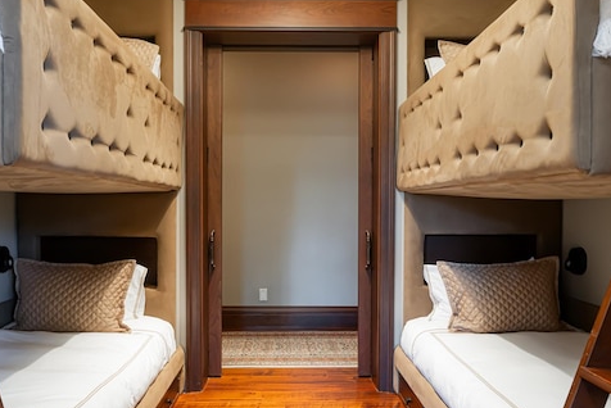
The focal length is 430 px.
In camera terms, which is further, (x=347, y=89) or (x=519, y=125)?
(x=347, y=89)

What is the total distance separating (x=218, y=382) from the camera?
8.66 feet

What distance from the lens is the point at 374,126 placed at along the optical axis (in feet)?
8.91

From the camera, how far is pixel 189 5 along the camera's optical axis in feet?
8.38

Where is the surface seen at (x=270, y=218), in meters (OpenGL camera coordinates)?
(-0.32, -0.14, -3.89)

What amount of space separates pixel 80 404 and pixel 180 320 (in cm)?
120

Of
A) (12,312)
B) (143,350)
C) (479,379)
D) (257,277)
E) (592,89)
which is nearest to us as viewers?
(592,89)

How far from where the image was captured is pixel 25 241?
2536mm

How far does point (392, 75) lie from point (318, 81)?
144 cm

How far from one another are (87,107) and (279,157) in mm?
2624

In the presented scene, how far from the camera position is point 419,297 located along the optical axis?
8.37ft

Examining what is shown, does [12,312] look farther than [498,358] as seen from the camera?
Yes

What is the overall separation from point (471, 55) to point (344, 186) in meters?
2.40

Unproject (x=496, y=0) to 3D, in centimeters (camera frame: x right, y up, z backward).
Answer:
(111, 118, -256)

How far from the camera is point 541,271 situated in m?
2.27

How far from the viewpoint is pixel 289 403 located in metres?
2.36

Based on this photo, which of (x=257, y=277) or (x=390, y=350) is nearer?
(x=390, y=350)

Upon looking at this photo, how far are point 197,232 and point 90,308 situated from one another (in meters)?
0.69

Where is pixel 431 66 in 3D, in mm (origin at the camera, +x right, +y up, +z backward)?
(713, 776, -2467)

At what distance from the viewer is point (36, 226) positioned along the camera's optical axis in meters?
2.54

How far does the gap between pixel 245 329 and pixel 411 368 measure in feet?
6.52

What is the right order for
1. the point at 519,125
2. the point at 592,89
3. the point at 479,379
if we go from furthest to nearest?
the point at 479,379 → the point at 519,125 → the point at 592,89

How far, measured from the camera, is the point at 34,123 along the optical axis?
103 centimetres
